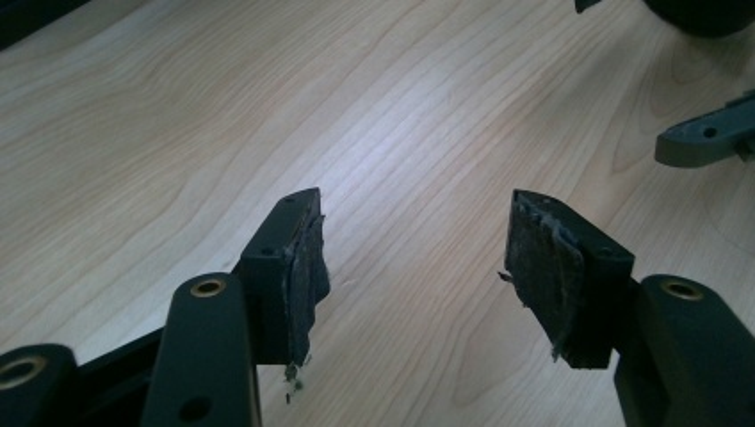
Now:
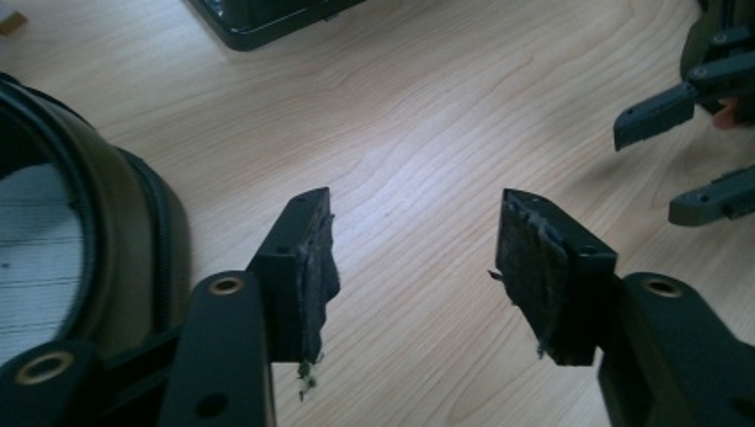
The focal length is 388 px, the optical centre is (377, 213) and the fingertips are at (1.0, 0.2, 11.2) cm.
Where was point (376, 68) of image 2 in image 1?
[201, 46]
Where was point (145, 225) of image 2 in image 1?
out of view
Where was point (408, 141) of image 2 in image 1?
[254, 144]
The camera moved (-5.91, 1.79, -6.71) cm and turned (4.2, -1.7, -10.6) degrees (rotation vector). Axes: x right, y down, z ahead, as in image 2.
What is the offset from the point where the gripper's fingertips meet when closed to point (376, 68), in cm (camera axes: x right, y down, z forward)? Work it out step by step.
In image 1: (201, 46)
Lens distortion: small
Without the rotation = (201, 46) rotated by (-4.2, 1.7, 10.6) degrees = (249, 53)
Parallax in x = 249 - 376 = -127 px
Pixels from centre = 249 - 377 = -128 px
Depth = (focal length * move right - pixels from centre * move ahead) / parallax = (388 * (-5.91) - (-128) * (-6.71)) / (-127) = (-2293.08 - 858.88) / (-127) = -3151.96 / (-127) = 24.8 cm
Right of the camera = (x - centre x) * depth / focal length = (376 - 377) * 24.8 / 388 = -0.1 cm
Down from the camera = (y - centre y) * depth / focal length = (68 - 213) * 24.8 / 388 = -9.3 cm
From the fingertips = (right, down, depth) - fingertips = (-0.1, -9.3, 24.8) - (1.0, 0.2, 11.2) = (-1.1, -9.5, 13.6) cm
If I closed now, would that point be between the fingertips? no
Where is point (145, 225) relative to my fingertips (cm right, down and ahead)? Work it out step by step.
In image 1: out of view, so can't triangulate
Estimated depth: about 12.9 cm
Right of the camera = (x - centre x) * depth / focal length = (145 - 377) * 12.9 / 388 = -7.7 cm
Down from the camera = (y - centre y) * depth / focal length = (225 - 213) * 12.9 / 388 = 0.4 cm
From the fingertips = (right, down, depth) - fingertips = (-7.7, 0.4, 12.9) - (1.0, 0.2, 11.2) = (-8.7, 0.2, 1.7) cm
If I closed now, would that point be between the fingertips? no
